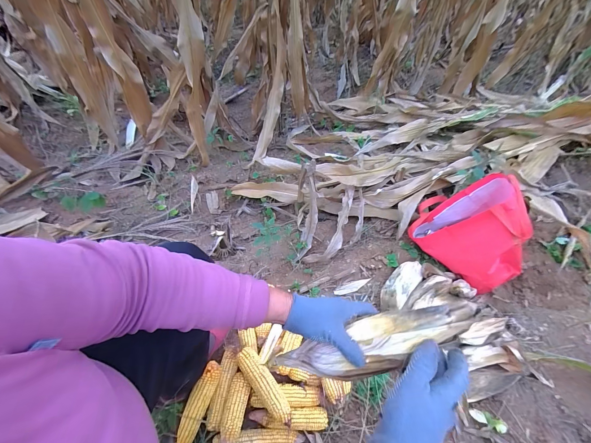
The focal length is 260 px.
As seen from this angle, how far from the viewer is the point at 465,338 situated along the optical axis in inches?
27.45

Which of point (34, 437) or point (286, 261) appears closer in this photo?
point (34, 437)

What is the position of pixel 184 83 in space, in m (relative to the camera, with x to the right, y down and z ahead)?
(-0.888, -1.109, 2.082)

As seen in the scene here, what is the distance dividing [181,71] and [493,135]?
2.18 meters

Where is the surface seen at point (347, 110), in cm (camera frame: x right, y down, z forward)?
(34.7, -73.6, 171.3)

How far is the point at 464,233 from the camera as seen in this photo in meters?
0.76

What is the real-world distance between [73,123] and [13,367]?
92.65 inches

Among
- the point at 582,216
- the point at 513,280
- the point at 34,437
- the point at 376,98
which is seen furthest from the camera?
the point at 376,98

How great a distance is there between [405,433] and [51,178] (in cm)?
166.7

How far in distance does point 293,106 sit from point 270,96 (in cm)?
18.7

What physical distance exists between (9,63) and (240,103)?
1.60 metres

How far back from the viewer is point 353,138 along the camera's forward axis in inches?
58.25

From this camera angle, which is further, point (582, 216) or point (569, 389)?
point (582, 216)

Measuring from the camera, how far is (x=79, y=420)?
21.4cm

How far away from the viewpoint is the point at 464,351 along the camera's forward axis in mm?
704

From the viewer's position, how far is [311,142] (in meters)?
1.53

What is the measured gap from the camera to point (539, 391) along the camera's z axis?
70.6 cm

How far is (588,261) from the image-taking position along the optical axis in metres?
0.83

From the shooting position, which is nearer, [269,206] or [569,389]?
[569,389]

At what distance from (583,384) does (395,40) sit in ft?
6.03

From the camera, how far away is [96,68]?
123.3 cm

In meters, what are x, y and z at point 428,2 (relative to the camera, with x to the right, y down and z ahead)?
(0.890, -1.466, 1.734)

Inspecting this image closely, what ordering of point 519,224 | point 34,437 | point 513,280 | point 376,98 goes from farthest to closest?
point 376,98 → point 513,280 → point 519,224 → point 34,437
